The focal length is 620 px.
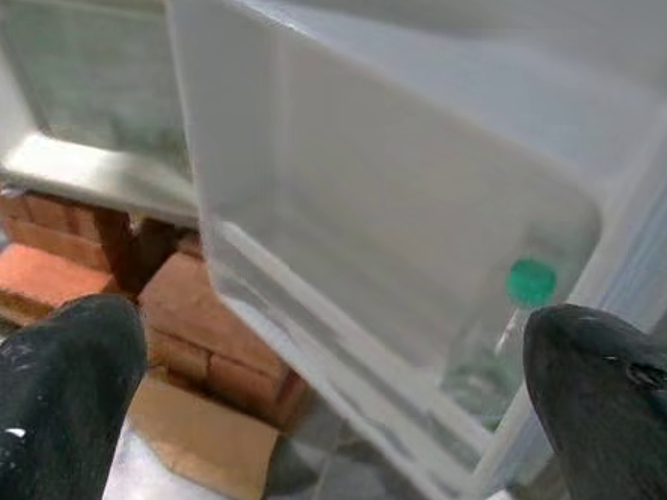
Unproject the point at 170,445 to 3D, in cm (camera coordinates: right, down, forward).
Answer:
(-22.9, 27.6, 82.3)

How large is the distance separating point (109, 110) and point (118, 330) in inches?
33.52

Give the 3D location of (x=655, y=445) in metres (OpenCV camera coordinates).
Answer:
(0.035, 0.022, 0.067)

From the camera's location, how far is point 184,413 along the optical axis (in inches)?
32.26

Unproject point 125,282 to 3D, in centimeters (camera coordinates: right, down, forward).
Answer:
(-35.0, 5.6, 100.1)

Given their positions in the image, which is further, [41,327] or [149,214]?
[149,214]

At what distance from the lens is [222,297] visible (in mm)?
682

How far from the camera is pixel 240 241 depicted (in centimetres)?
58.7

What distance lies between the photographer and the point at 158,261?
1.065m

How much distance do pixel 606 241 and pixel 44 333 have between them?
0.303 metres

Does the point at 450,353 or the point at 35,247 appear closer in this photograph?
the point at 450,353

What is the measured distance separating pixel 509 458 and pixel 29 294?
2.568 feet

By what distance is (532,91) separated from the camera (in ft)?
1.089

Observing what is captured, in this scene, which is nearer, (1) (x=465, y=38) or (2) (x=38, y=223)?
(1) (x=465, y=38)

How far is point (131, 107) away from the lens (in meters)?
0.847

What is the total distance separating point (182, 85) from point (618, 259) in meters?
0.349

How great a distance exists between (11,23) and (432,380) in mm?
712

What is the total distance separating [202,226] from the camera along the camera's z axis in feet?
1.993

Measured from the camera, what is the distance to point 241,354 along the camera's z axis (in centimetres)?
77.6

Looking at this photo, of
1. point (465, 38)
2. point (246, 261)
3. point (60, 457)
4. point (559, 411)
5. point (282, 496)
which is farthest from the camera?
point (282, 496)

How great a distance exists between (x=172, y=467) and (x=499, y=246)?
59.3cm

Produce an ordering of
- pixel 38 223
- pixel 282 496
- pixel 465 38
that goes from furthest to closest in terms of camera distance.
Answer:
pixel 38 223, pixel 282 496, pixel 465 38

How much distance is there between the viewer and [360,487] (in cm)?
81.5
